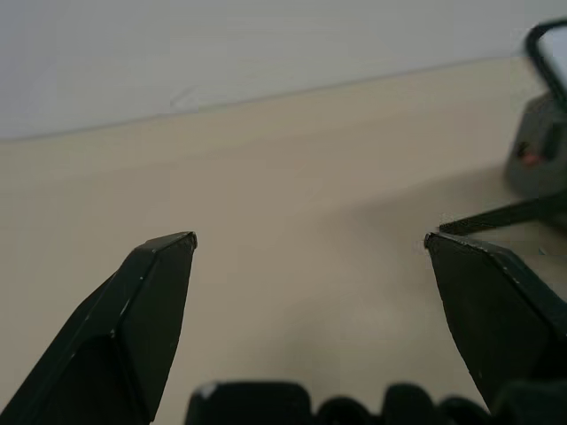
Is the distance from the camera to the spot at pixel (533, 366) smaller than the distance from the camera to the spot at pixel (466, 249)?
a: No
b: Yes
b: Yes
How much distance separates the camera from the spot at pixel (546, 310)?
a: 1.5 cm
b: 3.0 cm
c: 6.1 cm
c: 6.1 cm
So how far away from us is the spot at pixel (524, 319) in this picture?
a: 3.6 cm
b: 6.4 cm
b: 6.4 cm
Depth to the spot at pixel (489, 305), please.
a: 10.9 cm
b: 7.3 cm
b: 7.3 cm
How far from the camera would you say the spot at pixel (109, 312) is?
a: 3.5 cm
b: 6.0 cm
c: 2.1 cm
b: 6.0 cm
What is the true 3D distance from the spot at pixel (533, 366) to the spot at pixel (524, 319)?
0.8 cm
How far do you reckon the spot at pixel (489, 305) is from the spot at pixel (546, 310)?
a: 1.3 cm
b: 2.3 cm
a: 1.3 cm
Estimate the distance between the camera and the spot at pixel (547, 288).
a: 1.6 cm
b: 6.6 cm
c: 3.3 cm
b: 6.6 cm
